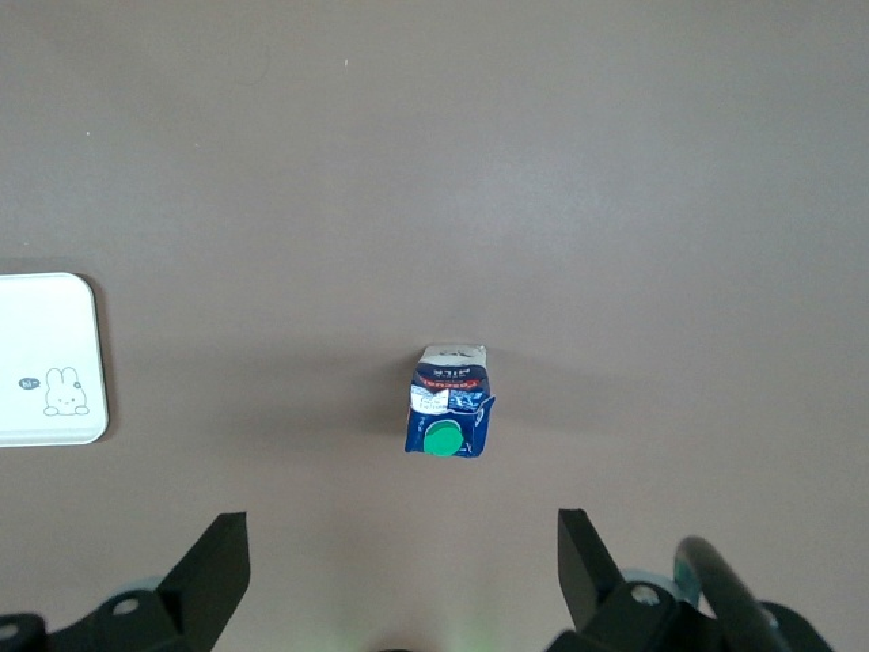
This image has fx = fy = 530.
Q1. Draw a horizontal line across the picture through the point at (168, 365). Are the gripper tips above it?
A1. No.

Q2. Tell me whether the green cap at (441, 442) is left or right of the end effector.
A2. Right!

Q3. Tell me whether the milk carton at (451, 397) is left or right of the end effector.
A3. Right!

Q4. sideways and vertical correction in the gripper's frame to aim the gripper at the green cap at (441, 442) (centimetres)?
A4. The gripper should go 1.7 centimetres right and 7.1 centimetres down.

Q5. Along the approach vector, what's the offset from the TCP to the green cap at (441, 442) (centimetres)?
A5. Roughly 28.2 centimetres ahead of the tips.

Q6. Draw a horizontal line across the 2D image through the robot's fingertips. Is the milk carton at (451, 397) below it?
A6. No.

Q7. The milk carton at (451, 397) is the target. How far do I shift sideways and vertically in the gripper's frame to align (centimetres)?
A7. Go 2.5 centimetres right and 3.2 centimetres down.

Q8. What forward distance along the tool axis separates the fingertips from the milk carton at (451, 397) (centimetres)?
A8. 28.3 centimetres ahead.

